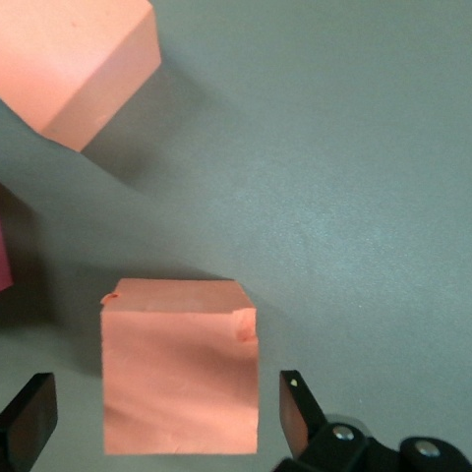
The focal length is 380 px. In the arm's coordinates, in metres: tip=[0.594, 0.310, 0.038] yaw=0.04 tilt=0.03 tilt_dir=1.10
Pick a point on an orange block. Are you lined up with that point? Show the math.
Orange block: at (179, 367)
Where the gripper would land: (167, 376)
Gap right in the image ≈ 0.005 m
Gap up in the image ≈ 0.010 m
Image right, in the arm's axes = (cos(yaw), sin(yaw)) = (cos(0.04), sin(0.04)) = (0.999, 0.040)
Image up, in the arm's axes = (-sin(yaw), cos(yaw)) = (-0.040, 0.999)
Move = gap right · image right + gap up · image up = 0.005 · (0.999, 0.040) + 0.010 · (-0.040, 0.999) = (0.005, 0.010) m
Goal = tip + move = (0.594, 0.310) + (0.005, 0.010) = (0.599, 0.320) m
Length of the move = √(0.005² + 0.010²) = 0.011 m
Lined up (within 0.02 m)? 0.011 < 0.02, so yes
